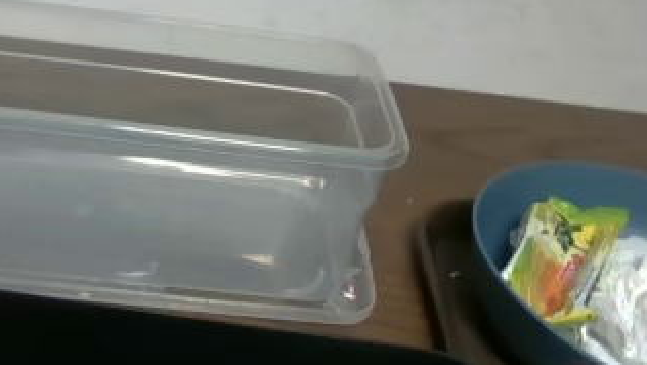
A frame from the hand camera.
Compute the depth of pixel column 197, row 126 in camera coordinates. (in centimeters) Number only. 41
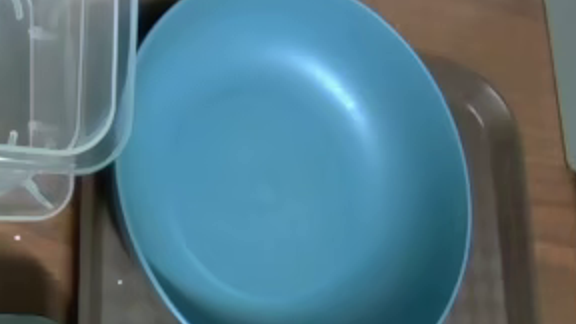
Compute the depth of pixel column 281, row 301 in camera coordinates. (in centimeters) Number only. 34
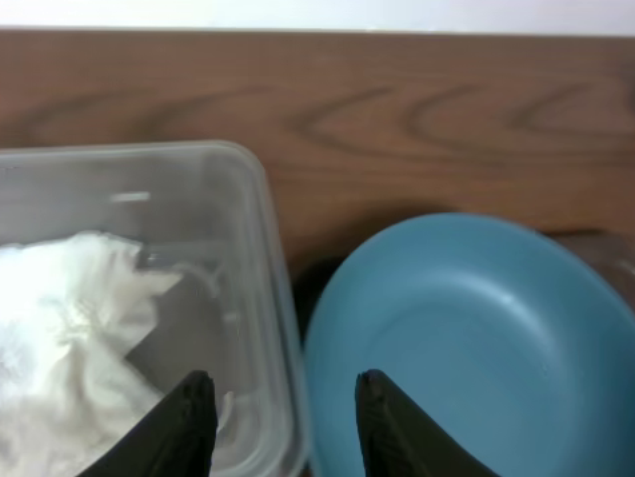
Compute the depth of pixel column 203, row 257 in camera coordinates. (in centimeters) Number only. 26
